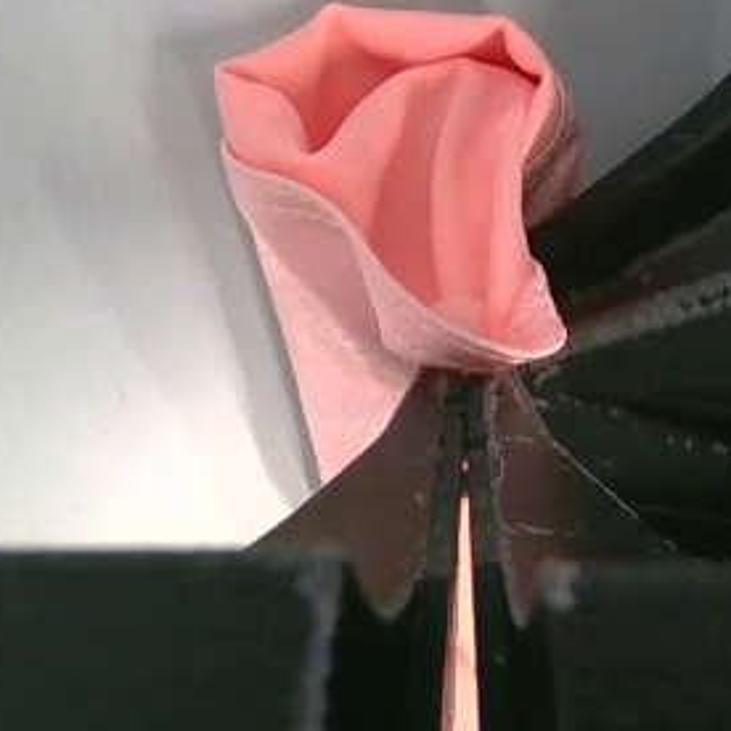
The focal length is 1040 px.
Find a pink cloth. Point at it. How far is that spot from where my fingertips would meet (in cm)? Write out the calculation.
Where the fingertips would meet: at (465, 375), depth ≈ 14.9 cm
Pink cloth: at (401, 139), depth ≈ 15.3 cm
Ahead = object depth - fingertip depth = 15.3 - 14.9 = 0.4 cm
Right of the fingertips ≈ -0.9 cm
Down from the fingertips ≈ -3.4 cm
Total distance = sqrt(ahead^2 + right^2 + down^2) = sqrt(0.4^2 + (-0.9)^2 + (-3.4)^2) = 3.5 cm
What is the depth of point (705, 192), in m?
0.16
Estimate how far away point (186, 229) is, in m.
0.17
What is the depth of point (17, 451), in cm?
17.6
